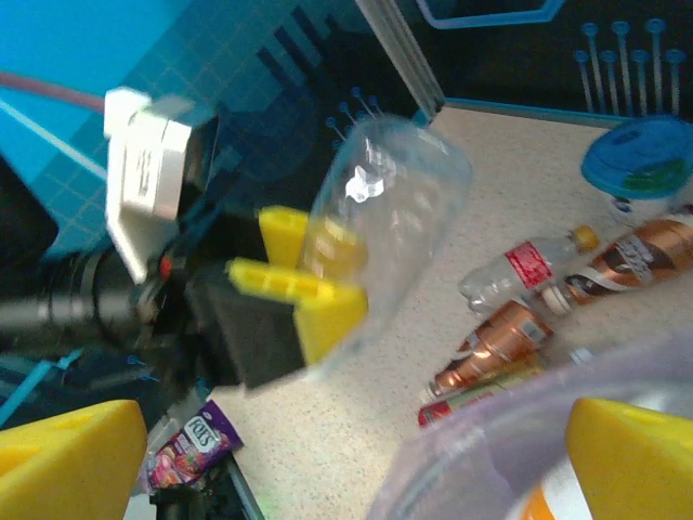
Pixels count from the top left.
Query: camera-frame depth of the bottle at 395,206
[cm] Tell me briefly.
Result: 16.6 centimetres or so.
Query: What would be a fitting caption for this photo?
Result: A robot arm works at a speckled table scattered with drink containers and packaging.
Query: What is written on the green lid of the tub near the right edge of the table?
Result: The lid on that tub is mainly blue, not green.
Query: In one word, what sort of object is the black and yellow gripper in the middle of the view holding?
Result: Container
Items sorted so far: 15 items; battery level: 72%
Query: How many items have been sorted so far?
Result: 15 items
